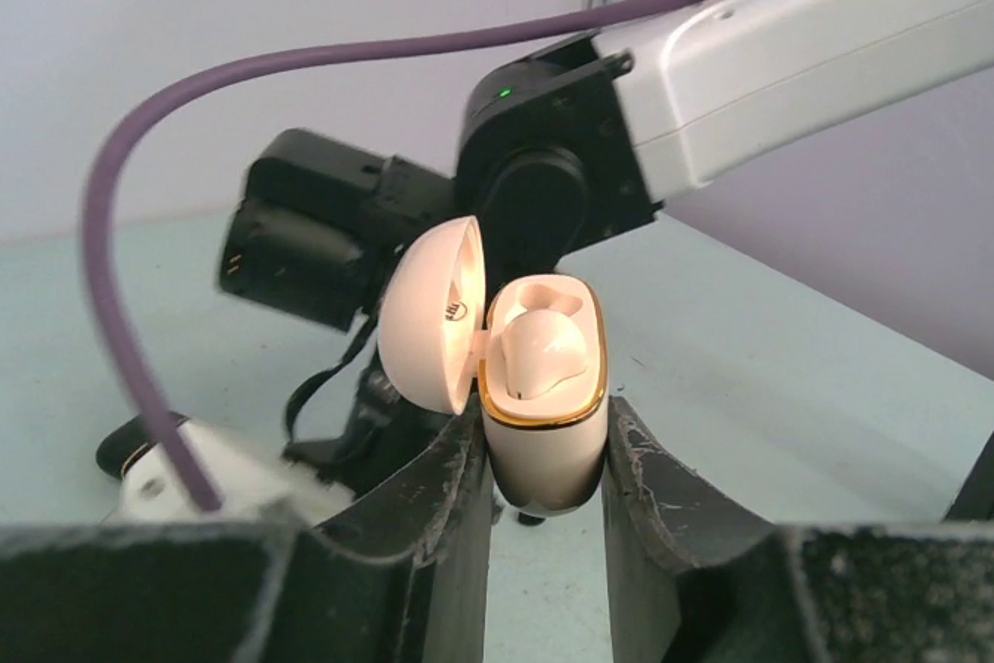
> What width must the gripper clear to close on the white earbud located at (544, 344)?
The real-world width of the white earbud located at (544, 344) is close to 1.4 cm.
> Distance between the charging case located at (442, 344) and the white earbud located at (544, 344) please
In the real scene, the charging case located at (442, 344) and the white earbud located at (544, 344) are separated by 1.7 cm, point to point.
> I'd like the distance from the camera to the charging case located at (442, 344).
Relative to the camera, the charging case located at (442, 344) sits at a depth of 10.0 cm.
> How far into the scene is the white earbud located at (544, 344), counting from the camera?
The camera depth at the white earbud located at (544, 344) is 10.8 cm.
